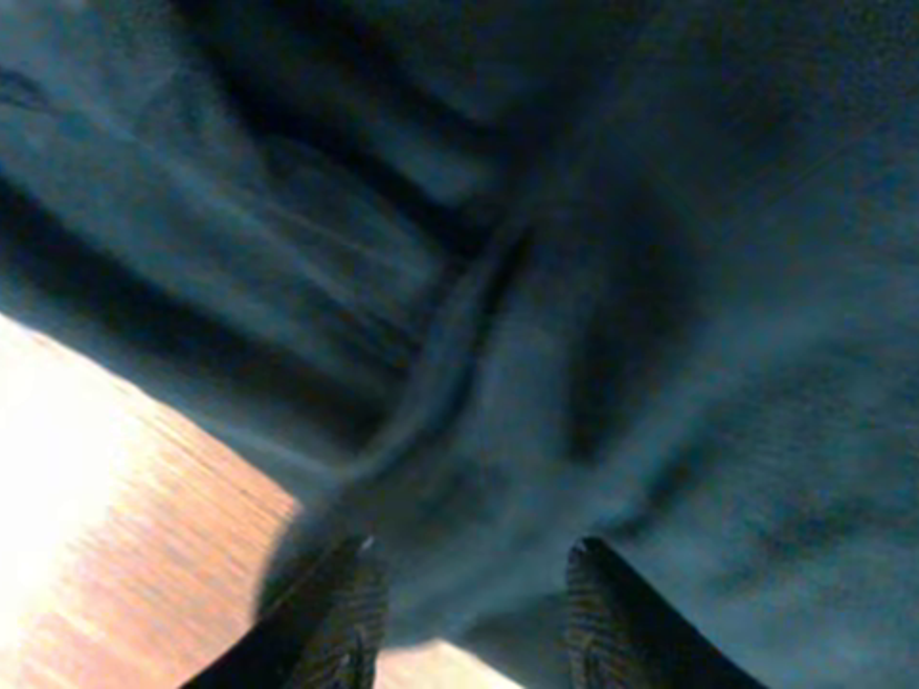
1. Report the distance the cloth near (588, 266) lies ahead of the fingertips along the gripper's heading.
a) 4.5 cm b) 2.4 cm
a
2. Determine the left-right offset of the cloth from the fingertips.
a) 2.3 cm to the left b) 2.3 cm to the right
b
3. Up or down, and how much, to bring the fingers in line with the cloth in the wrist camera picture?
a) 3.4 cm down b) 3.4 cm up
b
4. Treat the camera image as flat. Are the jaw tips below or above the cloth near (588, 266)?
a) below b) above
a
